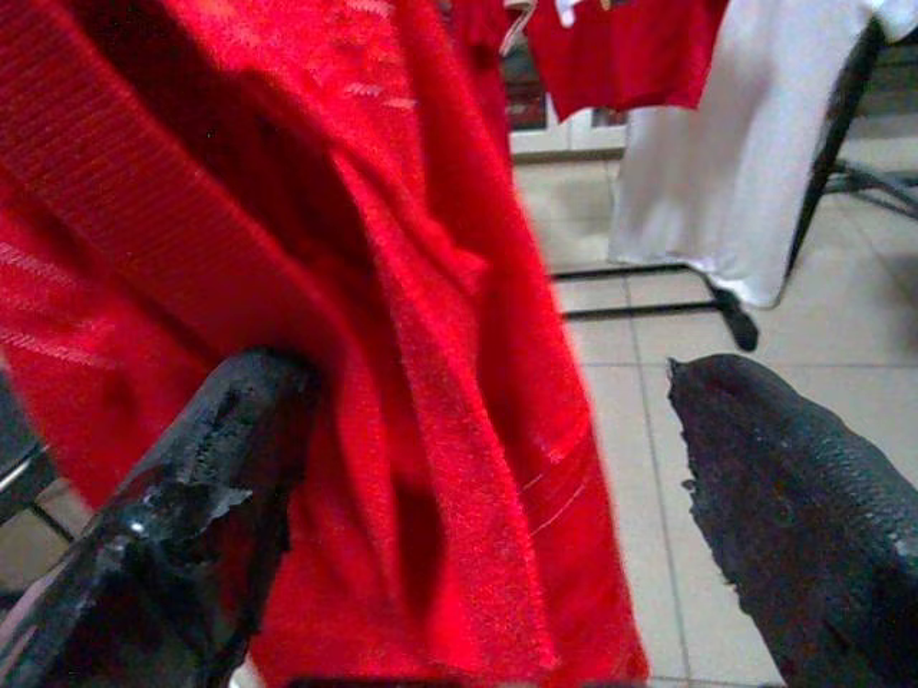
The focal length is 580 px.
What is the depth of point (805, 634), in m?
0.07
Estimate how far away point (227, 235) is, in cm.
8.2
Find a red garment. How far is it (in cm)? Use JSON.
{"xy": [208, 118], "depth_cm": 7.8}
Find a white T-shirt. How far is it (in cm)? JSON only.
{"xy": [712, 179], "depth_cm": 95.4}
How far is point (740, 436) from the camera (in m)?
0.08
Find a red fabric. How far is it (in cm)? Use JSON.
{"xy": [639, 53], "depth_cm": 82.8}
